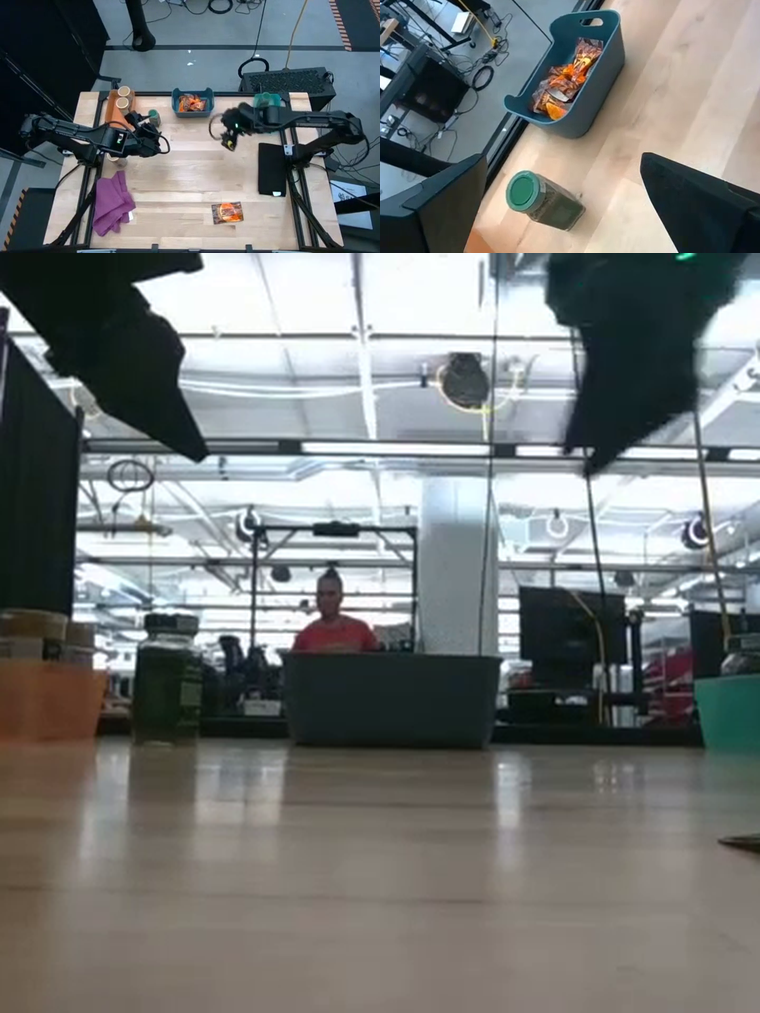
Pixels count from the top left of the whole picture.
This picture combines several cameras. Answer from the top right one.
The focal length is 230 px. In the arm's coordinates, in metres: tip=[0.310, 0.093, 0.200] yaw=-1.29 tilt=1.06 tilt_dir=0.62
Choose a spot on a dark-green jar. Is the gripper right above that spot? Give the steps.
Dark-green jar: at (542, 199)
Spot straight below the gripper: (646, 237)
Gap right in the picture ≈ -0.081 m
Gap up in the picture ≈ 0.031 m
Picture right, in the arm's axes = (cos(yaw), sin(yaw)) = (cos(-1.29), sin(-1.29)) = (0.277, -0.961)
Picture up, in the arm's axes = (-sin(yaw), cos(yaw)) = (0.961, 0.277)
Move = gap right × picture right + gap up × picture up = -0.081 × (0.277, -0.961) + 0.031 × (0.961, 0.277) = (0.007, 0.086) m
New position = tip + move = (0.310, 0.093) + (0.007, 0.086) = (0.317, 0.179) m
Distance to move = √(0.007² + 0.086²) = 0.086 m
Lined up (within 0.02 m)? 0.086 ≥ 0.02, so no
